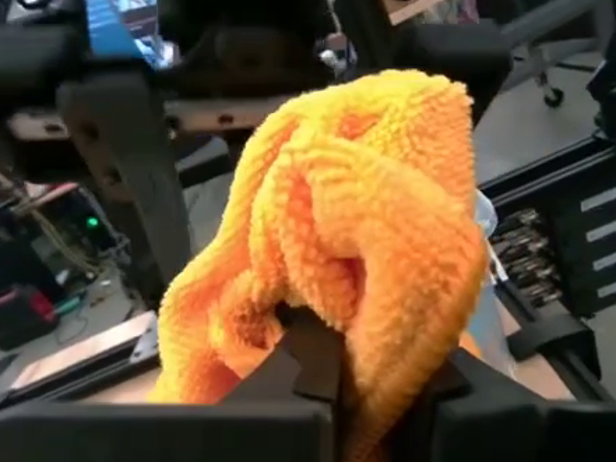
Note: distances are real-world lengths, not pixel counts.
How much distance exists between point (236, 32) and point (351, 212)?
10.5 centimetres

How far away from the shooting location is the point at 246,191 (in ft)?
0.313

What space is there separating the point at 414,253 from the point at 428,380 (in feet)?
0.065

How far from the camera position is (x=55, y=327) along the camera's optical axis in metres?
3.538

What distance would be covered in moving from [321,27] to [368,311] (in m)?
0.122

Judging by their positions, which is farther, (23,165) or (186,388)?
(23,165)

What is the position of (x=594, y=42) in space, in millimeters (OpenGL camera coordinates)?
(1569, 1033, -2434)

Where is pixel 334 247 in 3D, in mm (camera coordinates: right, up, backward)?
(5, -3, -81)

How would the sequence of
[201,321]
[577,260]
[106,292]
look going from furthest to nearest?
1. [106,292]
2. [577,260]
3. [201,321]

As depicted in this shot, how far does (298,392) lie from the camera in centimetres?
6.0

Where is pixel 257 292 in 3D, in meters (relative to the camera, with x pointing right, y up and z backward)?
(-0.010, -0.012, -0.092)

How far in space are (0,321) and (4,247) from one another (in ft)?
2.040

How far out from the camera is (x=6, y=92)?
0.141 metres

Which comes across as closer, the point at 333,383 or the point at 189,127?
the point at 333,383

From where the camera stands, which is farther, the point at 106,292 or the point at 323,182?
the point at 106,292

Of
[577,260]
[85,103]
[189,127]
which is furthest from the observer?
[577,260]

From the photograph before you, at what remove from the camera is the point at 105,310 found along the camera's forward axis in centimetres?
341.7

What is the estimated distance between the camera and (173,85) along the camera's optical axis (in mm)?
160

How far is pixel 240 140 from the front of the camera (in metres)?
0.173

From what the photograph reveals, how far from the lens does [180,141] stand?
0.172 meters

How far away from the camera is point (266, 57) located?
0.515 feet

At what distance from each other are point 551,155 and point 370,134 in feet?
1.864
